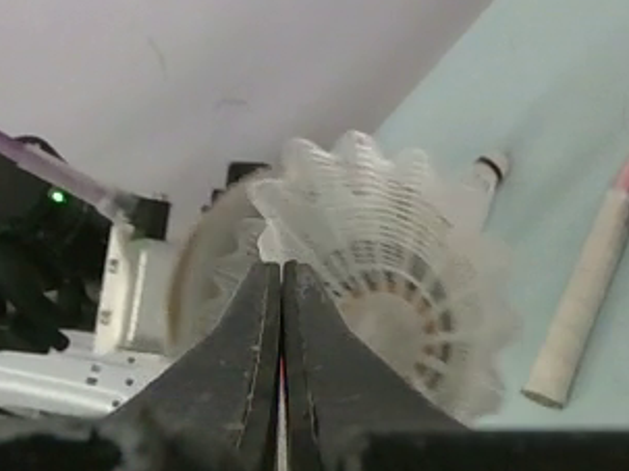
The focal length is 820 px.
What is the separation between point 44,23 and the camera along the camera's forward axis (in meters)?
0.735

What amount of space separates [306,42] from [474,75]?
178 millimetres

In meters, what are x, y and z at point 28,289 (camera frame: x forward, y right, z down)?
(0.383, -0.136, 0.025)

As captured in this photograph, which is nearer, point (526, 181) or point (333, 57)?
point (526, 181)

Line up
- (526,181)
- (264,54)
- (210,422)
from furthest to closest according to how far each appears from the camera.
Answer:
1. (264,54)
2. (526,181)
3. (210,422)

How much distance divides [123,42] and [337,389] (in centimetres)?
73.7

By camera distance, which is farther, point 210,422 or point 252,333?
point 252,333

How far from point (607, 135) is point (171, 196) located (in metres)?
0.450

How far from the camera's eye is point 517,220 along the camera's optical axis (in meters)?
0.672

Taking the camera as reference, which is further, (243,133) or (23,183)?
(243,133)

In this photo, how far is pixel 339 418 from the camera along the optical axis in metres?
0.081

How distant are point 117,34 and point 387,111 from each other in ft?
1.049

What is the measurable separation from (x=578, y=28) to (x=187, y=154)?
16.05 inches

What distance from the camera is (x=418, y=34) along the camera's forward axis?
89.0cm

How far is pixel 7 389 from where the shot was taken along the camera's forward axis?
1.955 ft

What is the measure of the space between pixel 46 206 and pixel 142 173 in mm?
502

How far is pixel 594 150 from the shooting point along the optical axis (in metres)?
0.654

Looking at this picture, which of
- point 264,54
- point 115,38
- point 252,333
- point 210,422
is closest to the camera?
point 210,422

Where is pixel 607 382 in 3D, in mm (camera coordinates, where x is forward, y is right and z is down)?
(550, 194, 97)

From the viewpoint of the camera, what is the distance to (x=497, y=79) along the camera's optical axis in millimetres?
774

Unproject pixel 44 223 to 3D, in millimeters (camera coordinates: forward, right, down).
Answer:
(356, -120, -6)

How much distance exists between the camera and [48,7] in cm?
72.8

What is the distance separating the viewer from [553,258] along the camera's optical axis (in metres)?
0.629
